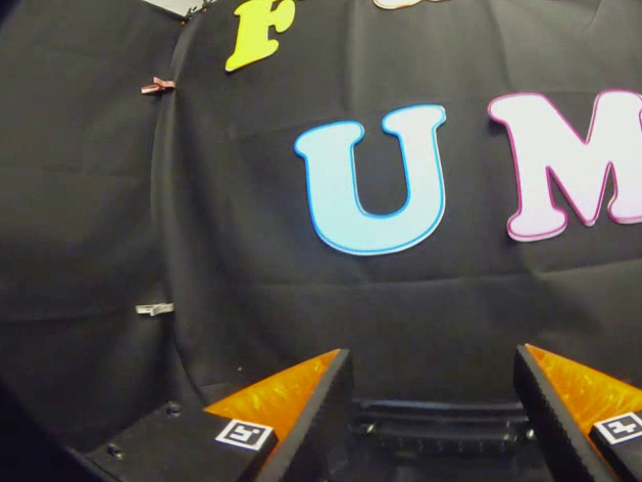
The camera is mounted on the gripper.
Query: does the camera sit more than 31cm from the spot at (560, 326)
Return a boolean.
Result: True
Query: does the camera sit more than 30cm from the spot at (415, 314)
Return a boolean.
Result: True
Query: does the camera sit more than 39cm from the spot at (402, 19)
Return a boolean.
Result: True
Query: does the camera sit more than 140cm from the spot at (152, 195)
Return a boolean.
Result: False
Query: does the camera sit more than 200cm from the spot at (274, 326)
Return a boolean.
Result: False
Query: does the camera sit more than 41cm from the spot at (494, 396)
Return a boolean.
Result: True
